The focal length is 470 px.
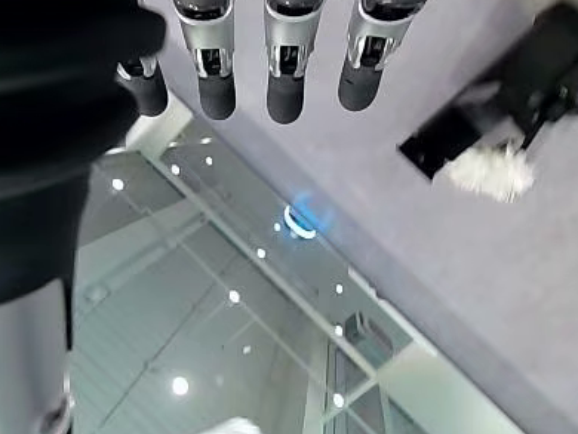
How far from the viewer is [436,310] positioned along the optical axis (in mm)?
592

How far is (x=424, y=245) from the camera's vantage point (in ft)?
1.889

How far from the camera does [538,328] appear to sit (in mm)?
575

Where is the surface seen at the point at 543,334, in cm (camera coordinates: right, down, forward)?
(29.8, 13.8, 57.6)

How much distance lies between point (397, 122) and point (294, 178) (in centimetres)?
13.7

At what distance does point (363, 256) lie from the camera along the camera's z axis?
23.35 inches

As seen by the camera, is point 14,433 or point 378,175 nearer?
point 14,433

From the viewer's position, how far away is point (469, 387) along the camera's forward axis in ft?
1.987

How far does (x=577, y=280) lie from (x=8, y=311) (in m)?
0.612

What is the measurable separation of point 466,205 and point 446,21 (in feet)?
0.660

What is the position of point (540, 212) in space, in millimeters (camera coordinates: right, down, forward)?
(276, -5, 542)

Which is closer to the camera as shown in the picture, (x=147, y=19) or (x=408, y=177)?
(x=147, y=19)

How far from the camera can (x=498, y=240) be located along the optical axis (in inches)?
21.98

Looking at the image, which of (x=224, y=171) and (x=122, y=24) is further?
(x=224, y=171)

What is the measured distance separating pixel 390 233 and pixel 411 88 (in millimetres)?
170

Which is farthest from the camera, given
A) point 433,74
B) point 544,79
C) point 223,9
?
point 433,74

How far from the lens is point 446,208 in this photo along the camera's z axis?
0.561 m

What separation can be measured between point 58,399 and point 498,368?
61.2 cm

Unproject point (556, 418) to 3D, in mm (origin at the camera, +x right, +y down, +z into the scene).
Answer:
(327, 248, 599)

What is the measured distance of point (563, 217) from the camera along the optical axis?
0.540 metres

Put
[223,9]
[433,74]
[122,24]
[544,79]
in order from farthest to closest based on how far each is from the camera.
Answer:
1. [433,74]
2. [544,79]
3. [223,9]
4. [122,24]

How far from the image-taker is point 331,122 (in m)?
0.561

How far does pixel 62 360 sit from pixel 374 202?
517 millimetres
